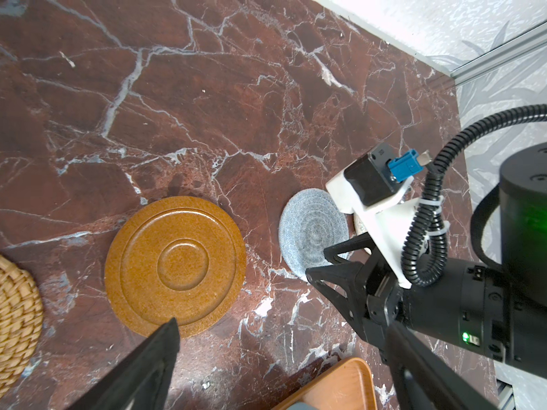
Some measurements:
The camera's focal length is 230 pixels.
What's the range from the camera to the surface at <36, 250>?
[A] 27.0 cm
[B] 16.1 cm
[C] 45.3 cm
[D] 9.6 cm
Answer: B
What distance is the surface at <32, 391> from the camera at?
[A] 15.4 cm
[B] 131.4 cm
[C] 31.5 cm
[D] 64.4 cm
Answer: A
Estimate depth: the surface at <47, 67>.
[A] 9.8 cm
[B] 17.4 cm
Answer: B
distance from camera to the surface at <97, 78>?
[A] 8.8 cm
[B] 18.8 cm
[C] 40.4 cm
[D] 4.1 cm
Answer: B
Depth reading at the surface at <421, 317>?
[A] 2.3 cm
[B] 15.9 cm
[C] 8.4 cm
[D] 4.4 cm
Answer: B
Could you estimate how far the surface at <519, 27> is from the camera?
[A] 45.9 cm
[B] 86.6 cm
[C] 12.9 cm
[D] 24.3 cm
Answer: A
camera to the surface at <154, 213> distance pls
[A] 18.9 cm
[B] 29.1 cm
[C] 12.3 cm
Answer: A
